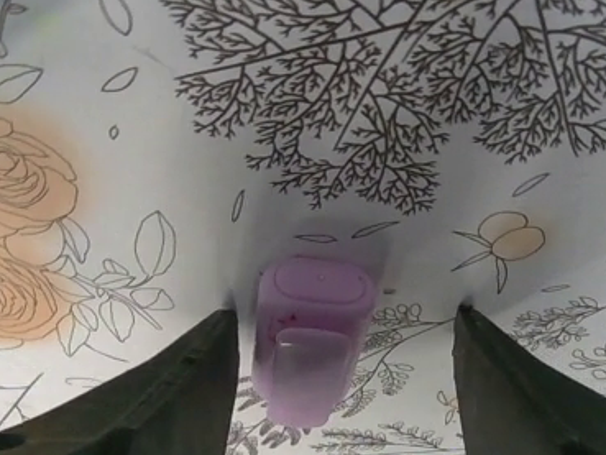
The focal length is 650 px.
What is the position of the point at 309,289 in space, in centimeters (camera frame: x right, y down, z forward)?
(0.1, 1.2, 12.9)

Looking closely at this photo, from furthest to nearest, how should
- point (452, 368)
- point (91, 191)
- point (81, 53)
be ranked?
1. point (452, 368)
2. point (91, 191)
3. point (81, 53)

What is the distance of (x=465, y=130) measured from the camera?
10.7 centimetres

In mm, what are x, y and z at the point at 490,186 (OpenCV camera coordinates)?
(34, -7, 116)

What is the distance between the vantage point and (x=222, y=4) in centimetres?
9.5

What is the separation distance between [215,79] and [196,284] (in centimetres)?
5.4

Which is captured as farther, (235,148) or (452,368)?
(452,368)

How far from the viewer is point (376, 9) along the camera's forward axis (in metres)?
0.093

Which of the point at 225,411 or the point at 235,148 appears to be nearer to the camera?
the point at 235,148

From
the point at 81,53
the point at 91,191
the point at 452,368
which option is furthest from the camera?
the point at 452,368

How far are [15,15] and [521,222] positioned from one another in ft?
0.304

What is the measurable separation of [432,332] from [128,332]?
73 mm

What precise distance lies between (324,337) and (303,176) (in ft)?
0.112

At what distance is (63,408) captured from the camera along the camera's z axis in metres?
0.092

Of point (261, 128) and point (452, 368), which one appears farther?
point (452, 368)

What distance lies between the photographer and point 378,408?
17.9cm

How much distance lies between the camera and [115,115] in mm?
111

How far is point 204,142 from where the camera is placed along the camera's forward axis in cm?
11.4

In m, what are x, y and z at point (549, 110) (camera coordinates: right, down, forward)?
(0.040, -0.019, 0.103)

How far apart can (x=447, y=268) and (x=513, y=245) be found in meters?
0.015

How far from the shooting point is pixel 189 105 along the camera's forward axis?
0.109 metres

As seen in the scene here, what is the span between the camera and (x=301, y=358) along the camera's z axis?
0.135 meters

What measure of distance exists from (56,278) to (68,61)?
0.192 feet
